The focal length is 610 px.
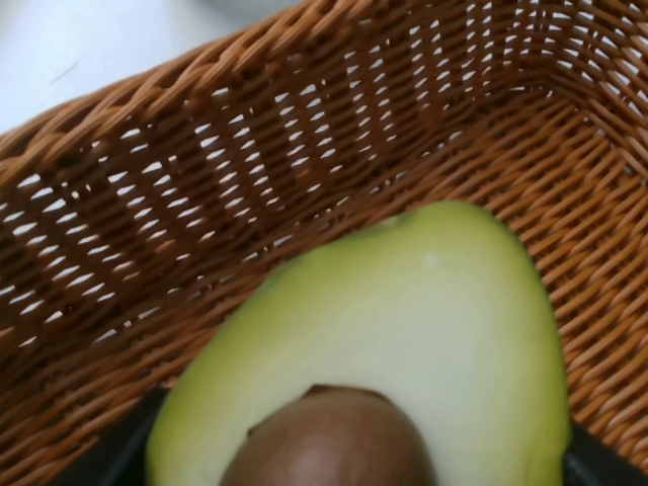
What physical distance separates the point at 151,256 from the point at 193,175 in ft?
0.095

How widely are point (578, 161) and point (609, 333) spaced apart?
5.8 centimetres

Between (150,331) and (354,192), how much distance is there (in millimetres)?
76

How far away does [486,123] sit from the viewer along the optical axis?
208mm

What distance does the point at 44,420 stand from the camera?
0.171m

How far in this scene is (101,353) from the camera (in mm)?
177

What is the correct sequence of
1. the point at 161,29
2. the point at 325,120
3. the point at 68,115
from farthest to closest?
the point at 161,29
the point at 325,120
the point at 68,115

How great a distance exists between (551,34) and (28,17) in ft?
0.598

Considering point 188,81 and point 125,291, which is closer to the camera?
point 188,81

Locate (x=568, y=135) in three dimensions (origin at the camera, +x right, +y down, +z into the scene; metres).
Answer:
(0.082, -0.037, 0.211)

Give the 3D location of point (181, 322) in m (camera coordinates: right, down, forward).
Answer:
(-0.042, 0.023, 0.181)

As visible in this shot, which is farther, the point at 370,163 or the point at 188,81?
the point at 370,163

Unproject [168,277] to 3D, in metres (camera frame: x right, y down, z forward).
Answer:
(-0.047, 0.010, 0.184)

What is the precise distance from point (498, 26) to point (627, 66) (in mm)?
44

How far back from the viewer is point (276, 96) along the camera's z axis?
164 mm

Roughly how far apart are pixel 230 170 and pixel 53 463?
93mm

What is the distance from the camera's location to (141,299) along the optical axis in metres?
0.183

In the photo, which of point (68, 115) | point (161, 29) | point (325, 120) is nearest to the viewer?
point (68, 115)

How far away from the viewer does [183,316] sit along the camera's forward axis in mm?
182

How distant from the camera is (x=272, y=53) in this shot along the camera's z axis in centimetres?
15.2

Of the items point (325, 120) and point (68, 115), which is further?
point (325, 120)

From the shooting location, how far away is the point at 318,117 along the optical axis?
6.92 inches

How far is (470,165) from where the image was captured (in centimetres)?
20.3
